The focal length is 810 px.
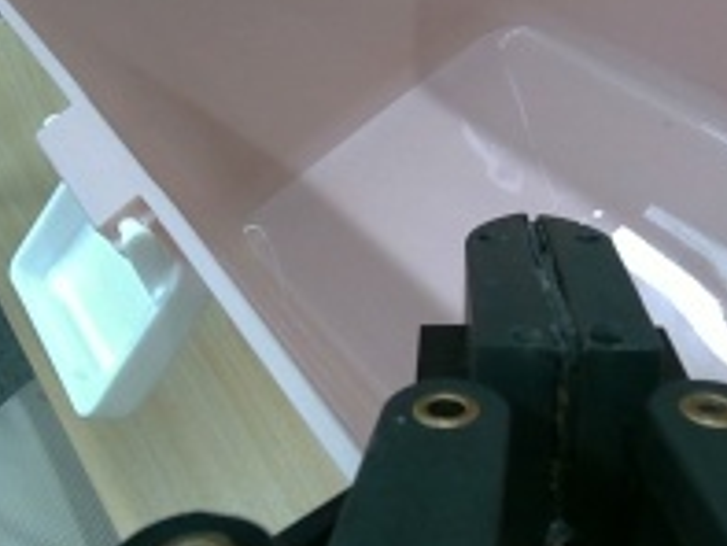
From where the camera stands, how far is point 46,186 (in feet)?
1.19

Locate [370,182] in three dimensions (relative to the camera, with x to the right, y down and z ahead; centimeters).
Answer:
(0.3, -3.3, 29.0)

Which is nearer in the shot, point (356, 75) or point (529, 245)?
point (529, 245)

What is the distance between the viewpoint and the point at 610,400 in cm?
7.7

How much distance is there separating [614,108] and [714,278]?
0.255ft

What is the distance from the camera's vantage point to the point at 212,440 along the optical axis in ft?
0.83

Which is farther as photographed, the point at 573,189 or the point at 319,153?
the point at 319,153

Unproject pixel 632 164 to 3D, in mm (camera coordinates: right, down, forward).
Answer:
(88, -36, 253)

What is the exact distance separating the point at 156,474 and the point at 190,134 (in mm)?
106

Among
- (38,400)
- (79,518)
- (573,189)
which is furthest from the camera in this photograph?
(38,400)

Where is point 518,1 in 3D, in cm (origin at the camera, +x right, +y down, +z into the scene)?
(5.9, -10.4, 29.7)

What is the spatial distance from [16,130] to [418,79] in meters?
0.20

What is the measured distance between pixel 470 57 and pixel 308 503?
0.18m

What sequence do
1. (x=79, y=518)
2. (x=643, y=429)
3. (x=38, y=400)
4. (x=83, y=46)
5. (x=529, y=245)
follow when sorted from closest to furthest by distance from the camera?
(x=643, y=429), (x=529, y=245), (x=83, y=46), (x=79, y=518), (x=38, y=400)

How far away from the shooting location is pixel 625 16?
260mm

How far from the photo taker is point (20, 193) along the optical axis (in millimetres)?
367

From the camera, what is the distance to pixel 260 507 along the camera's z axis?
0.770ft

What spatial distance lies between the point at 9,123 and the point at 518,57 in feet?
0.81

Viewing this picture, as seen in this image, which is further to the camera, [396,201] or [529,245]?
[396,201]

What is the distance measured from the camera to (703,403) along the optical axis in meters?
0.07

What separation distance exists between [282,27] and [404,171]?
65 mm

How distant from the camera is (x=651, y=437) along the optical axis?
6.9 cm

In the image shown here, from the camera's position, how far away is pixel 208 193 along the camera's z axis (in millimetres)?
281
